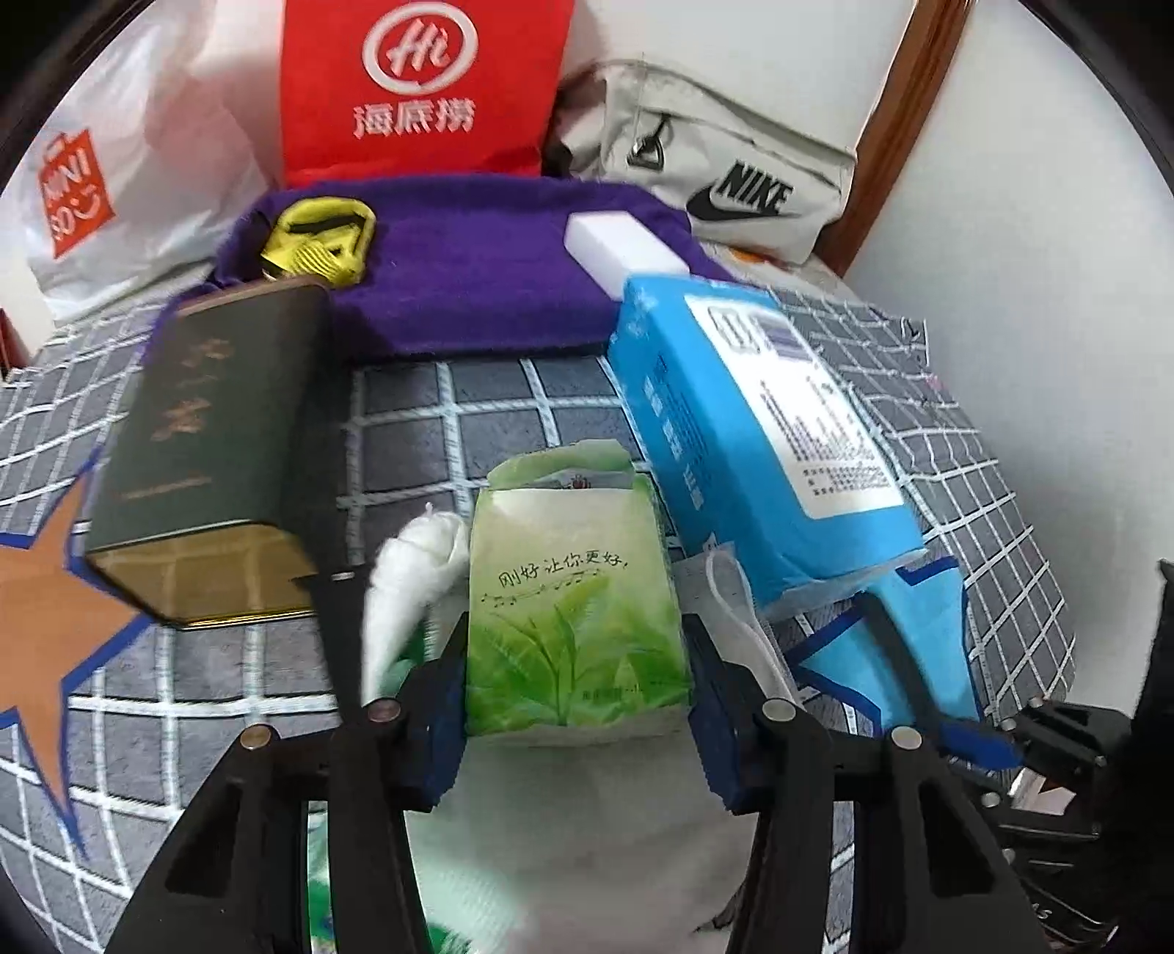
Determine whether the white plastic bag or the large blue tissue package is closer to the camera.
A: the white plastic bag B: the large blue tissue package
A
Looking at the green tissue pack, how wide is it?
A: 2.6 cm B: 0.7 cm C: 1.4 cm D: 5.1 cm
D
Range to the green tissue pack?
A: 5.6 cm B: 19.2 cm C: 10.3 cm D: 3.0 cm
C
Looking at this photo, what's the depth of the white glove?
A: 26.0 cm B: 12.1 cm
B
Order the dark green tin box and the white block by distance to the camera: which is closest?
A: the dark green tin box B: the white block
A
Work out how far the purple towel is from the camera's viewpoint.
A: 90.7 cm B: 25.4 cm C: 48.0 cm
B
